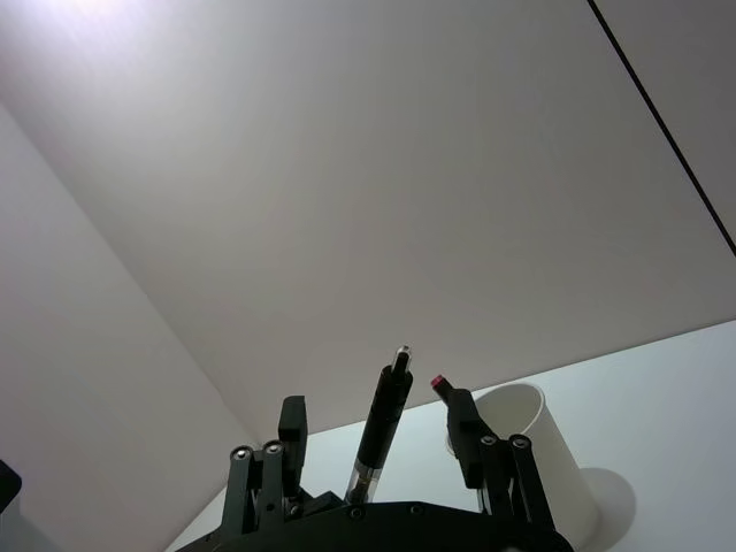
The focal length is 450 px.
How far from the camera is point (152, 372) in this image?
0.903 metres

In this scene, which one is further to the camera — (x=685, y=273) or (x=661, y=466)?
(x=685, y=273)

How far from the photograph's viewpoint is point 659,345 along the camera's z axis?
20.02 inches

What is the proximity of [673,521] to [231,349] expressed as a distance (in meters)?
0.779

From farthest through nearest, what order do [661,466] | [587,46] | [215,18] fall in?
[215,18], [587,46], [661,466]

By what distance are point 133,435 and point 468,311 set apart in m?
0.662

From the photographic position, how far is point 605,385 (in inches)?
19.93

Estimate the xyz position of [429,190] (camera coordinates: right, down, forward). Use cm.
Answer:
(8.1, -10.8, 56.6)

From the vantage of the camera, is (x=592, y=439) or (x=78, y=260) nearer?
(x=592, y=439)

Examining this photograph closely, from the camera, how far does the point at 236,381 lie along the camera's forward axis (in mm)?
975

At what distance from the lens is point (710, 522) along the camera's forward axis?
316 mm

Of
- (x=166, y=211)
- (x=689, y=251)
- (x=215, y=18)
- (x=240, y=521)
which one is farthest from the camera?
(x=166, y=211)

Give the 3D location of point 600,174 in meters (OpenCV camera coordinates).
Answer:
(0.245, -0.106, 0.467)

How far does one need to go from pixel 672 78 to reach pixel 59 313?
0.972 meters

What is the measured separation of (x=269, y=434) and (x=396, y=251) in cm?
60.2

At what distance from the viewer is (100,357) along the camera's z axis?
84.9 centimetres

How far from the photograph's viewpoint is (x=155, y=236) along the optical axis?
0.869m

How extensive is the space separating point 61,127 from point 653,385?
1.042m

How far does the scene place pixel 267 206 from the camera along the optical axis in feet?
2.302

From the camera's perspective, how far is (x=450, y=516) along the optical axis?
0.110 m

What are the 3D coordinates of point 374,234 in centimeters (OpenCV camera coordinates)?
(1.3, -6.0, 63.5)

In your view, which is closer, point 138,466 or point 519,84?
point 519,84

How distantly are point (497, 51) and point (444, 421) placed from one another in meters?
0.480
